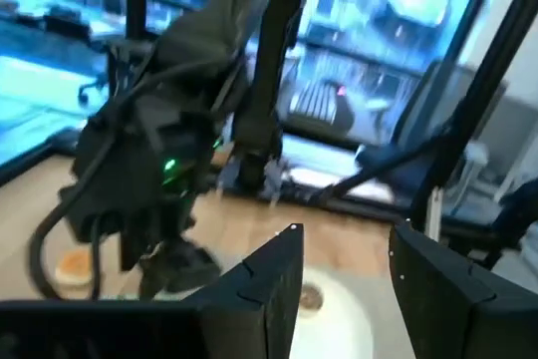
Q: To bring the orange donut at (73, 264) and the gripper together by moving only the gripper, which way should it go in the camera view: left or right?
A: left
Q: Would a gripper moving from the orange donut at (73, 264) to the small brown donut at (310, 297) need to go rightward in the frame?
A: yes
